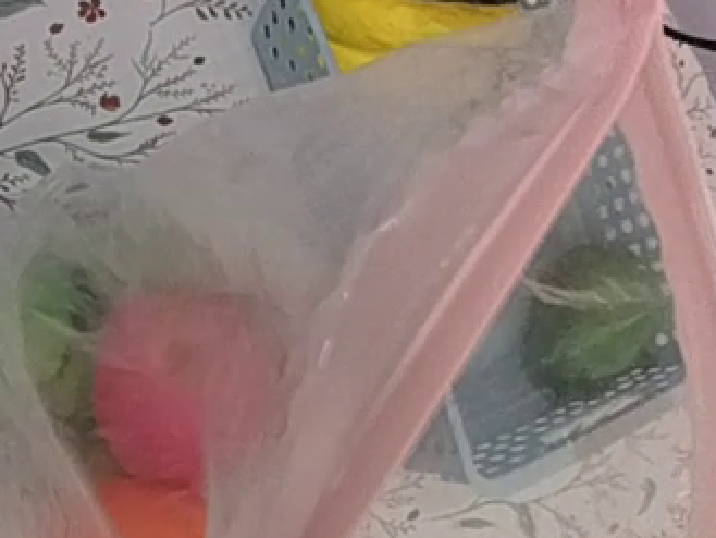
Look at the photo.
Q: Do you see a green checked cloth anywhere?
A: no
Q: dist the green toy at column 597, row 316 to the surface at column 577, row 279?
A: 2.6 centimeters
